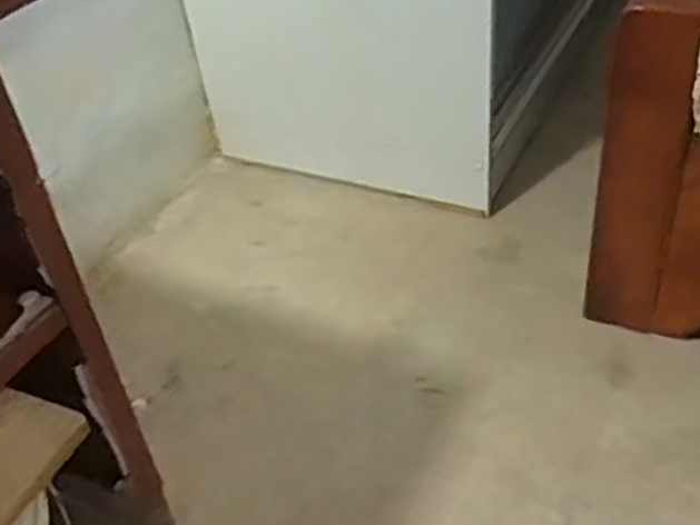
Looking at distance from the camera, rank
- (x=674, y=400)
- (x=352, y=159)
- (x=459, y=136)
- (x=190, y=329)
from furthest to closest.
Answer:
(x=352, y=159) > (x=459, y=136) > (x=190, y=329) > (x=674, y=400)

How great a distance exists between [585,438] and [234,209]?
0.682m

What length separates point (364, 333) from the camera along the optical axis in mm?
1152

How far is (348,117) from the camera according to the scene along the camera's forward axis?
4.552 ft

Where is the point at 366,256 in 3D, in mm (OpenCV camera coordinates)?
(28, -8, 1251)

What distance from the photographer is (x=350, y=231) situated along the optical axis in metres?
1.300

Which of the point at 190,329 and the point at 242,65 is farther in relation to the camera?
the point at 242,65

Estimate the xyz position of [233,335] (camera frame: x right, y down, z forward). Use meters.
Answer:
(-0.168, 0.107, 1.169)

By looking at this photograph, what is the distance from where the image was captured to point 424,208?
1.365 meters

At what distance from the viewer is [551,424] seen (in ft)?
3.301

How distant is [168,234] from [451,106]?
0.490 meters

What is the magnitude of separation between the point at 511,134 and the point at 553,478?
594 millimetres

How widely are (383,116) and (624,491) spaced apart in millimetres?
720

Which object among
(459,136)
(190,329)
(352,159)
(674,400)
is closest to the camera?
(674,400)

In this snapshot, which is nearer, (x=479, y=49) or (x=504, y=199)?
(x=479, y=49)

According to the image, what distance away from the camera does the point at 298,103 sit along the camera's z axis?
4.642 ft

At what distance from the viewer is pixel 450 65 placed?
4.004ft

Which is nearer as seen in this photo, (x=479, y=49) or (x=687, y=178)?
(x=687, y=178)

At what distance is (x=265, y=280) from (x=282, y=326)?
85 mm

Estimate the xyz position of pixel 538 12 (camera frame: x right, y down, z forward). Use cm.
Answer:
(35.8, -47.1, 150.9)

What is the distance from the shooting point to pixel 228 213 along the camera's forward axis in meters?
1.337

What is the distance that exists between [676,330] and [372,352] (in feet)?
1.462

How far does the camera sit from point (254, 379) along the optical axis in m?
1.122
